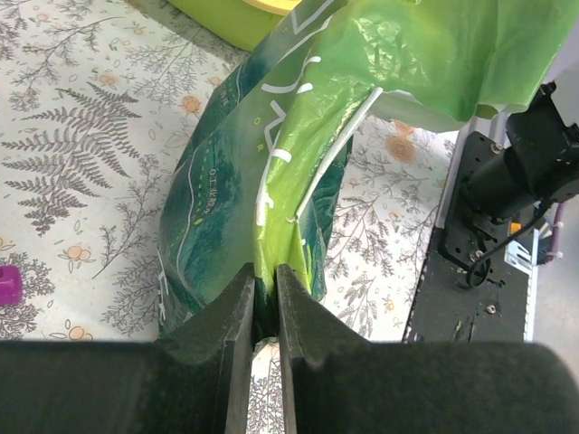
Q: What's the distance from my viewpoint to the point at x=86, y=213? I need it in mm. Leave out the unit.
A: 301
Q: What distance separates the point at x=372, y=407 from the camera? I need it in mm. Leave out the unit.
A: 31
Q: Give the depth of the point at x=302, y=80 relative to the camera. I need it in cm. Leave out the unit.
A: 15.4
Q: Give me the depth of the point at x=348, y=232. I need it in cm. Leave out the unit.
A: 37.9
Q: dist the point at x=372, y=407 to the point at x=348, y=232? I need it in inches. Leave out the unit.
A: 13.8
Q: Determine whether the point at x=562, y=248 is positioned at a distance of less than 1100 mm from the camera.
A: Yes
